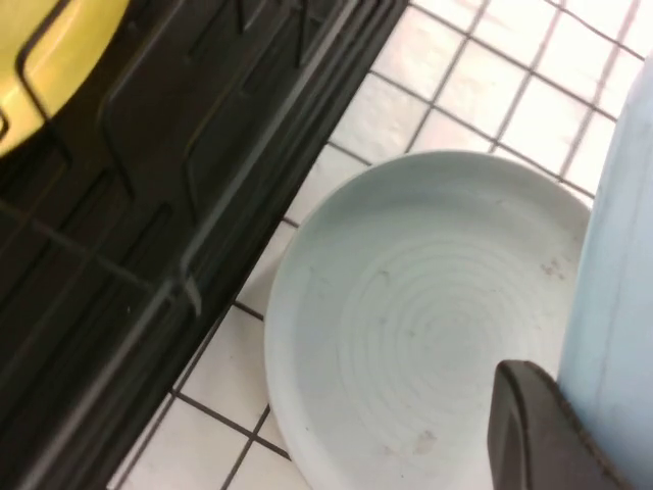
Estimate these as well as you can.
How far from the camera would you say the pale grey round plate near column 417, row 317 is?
about 30.3 cm
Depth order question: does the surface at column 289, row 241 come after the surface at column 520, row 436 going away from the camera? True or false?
true
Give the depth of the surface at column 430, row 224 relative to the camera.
about 31.6 cm
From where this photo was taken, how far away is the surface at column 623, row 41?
about 38.1 cm
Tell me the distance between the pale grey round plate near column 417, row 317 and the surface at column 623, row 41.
about 22.5 cm
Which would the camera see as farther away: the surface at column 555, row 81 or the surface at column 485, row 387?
the surface at column 555, row 81
